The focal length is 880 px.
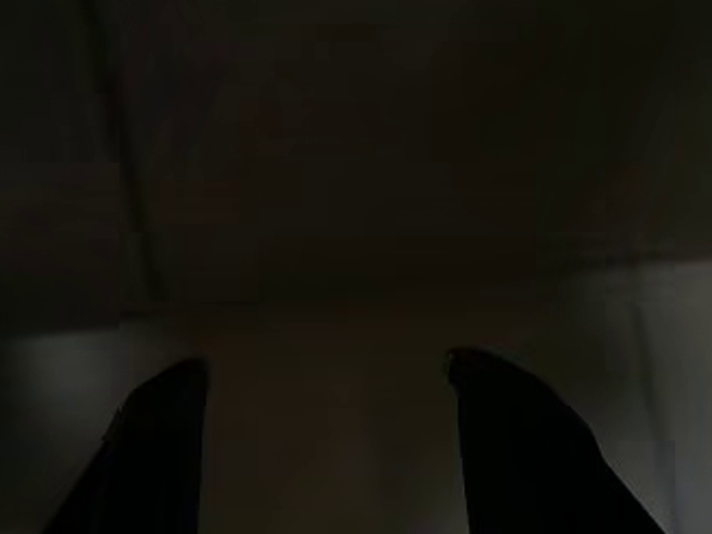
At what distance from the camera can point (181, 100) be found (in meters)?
0.213

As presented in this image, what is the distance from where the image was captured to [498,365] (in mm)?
104

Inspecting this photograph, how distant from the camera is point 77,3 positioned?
0.527ft

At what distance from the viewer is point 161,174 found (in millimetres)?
267
